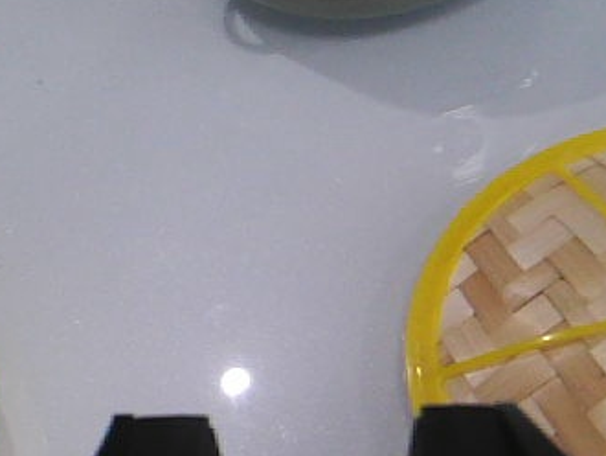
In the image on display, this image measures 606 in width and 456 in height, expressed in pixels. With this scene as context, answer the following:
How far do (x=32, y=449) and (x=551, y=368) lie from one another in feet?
0.768

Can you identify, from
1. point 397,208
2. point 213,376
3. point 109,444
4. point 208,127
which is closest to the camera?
point 109,444

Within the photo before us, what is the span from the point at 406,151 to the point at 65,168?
19.8cm

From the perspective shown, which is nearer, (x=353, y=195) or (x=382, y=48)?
(x=353, y=195)

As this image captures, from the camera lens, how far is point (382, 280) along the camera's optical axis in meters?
0.424

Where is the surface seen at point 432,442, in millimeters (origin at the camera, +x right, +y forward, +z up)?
(14, 99, -23)

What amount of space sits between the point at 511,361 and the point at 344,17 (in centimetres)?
23.5

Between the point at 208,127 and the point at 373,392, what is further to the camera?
the point at 208,127

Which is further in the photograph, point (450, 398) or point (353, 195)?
point (353, 195)

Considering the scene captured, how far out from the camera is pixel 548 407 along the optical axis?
13.31 inches

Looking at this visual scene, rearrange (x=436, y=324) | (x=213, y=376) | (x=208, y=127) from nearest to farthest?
1. (x=436, y=324)
2. (x=213, y=376)
3. (x=208, y=127)

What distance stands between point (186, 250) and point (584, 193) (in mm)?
196

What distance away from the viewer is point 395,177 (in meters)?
0.458

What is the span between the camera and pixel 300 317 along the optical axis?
42.2cm

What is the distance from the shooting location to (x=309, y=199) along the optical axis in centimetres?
46.2

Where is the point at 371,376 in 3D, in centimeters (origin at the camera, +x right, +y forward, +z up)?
(3.0, 39.6, -6.5)

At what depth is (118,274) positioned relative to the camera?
0.463 m

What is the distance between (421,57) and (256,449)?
0.779 feet

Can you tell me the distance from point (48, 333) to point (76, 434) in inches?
2.41

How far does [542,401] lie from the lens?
0.340 m

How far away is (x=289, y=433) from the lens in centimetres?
38.9

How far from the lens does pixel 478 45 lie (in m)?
0.498

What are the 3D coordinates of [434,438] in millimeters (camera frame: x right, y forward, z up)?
(14, 99, -23)
